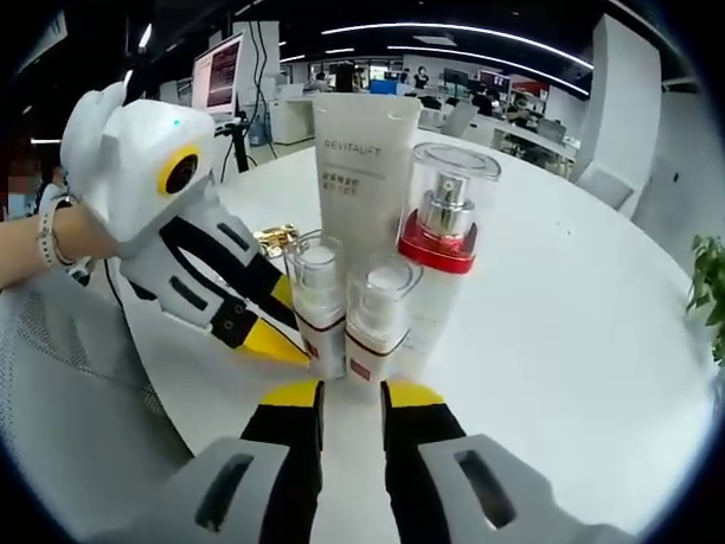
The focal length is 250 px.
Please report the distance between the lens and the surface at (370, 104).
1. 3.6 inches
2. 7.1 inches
1
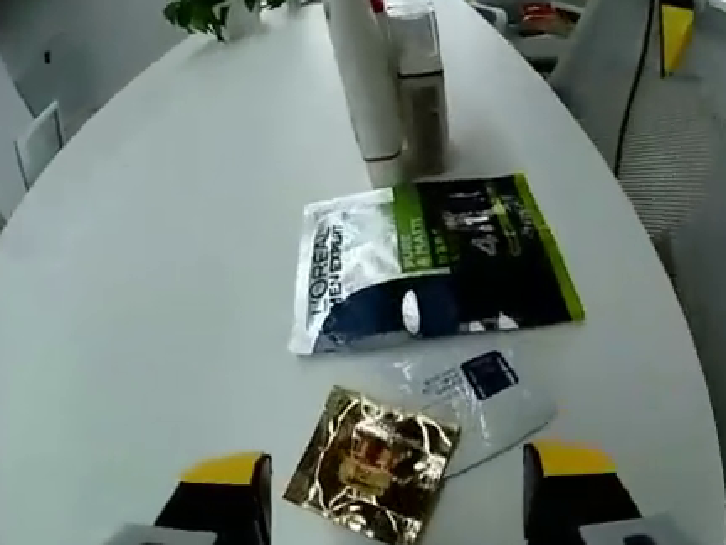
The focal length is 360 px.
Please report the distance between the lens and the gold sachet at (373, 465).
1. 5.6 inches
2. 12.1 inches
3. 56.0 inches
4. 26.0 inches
1
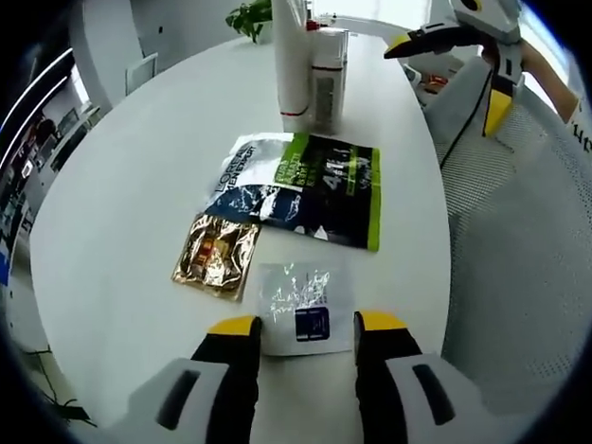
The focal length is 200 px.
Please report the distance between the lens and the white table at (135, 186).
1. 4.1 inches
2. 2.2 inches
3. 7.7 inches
3
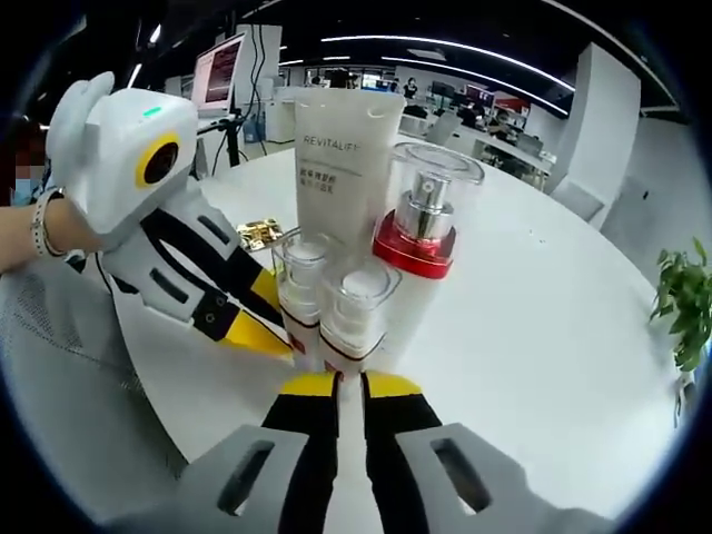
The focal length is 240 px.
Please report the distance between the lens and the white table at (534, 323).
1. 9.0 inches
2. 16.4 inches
1
